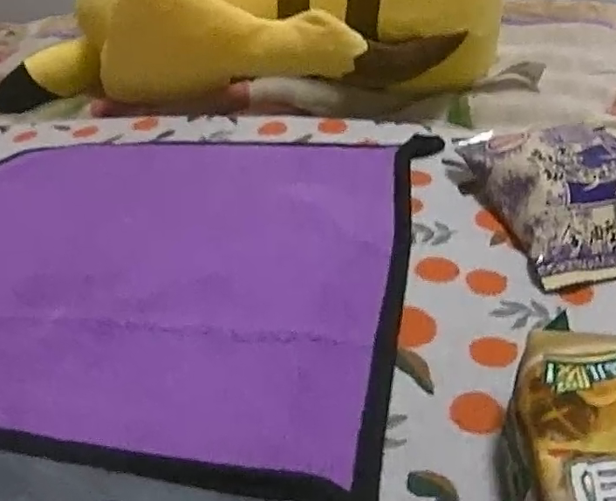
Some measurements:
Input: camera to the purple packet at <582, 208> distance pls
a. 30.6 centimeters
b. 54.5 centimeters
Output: a. 30.6 centimeters
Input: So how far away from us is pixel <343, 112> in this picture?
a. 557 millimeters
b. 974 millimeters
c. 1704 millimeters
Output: a. 557 millimeters
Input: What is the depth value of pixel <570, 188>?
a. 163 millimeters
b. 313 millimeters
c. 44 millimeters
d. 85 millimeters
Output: b. 313 millimeters
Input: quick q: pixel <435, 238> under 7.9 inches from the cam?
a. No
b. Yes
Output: a. No
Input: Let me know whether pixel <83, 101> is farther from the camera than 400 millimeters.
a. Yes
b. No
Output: a. Yes
